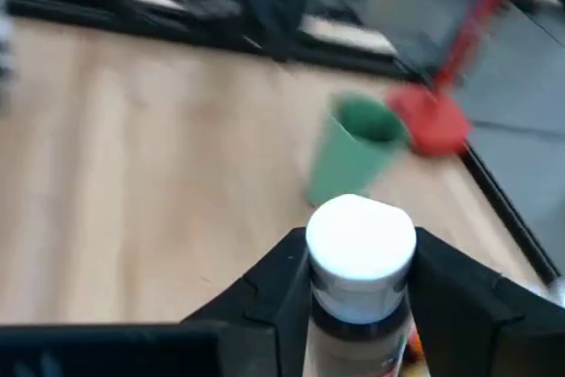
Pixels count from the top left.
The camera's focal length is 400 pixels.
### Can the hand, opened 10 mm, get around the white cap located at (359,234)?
No

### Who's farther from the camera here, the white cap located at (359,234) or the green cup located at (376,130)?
The green cup

